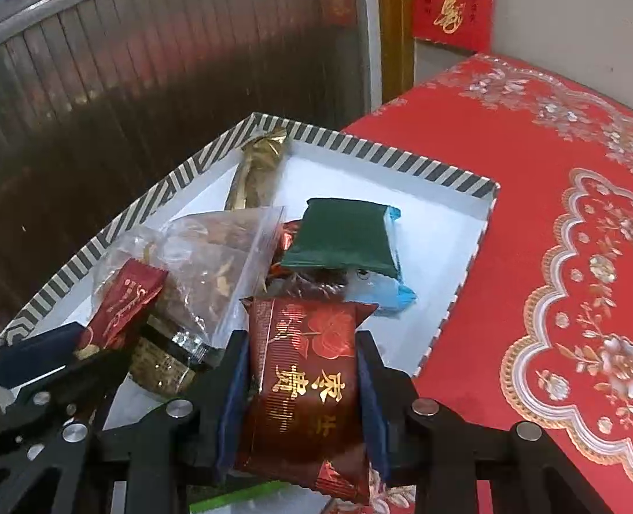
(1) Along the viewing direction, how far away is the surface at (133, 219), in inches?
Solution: Close to 9.5 in.
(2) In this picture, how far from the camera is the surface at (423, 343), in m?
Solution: About 0.191 m.
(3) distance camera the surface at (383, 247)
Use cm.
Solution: 18.1 cm.
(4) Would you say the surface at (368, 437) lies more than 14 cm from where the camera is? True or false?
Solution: false
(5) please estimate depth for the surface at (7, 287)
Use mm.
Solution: Looks like 321 mm.
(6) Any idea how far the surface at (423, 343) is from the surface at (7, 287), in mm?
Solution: Estimated: 466 mm.
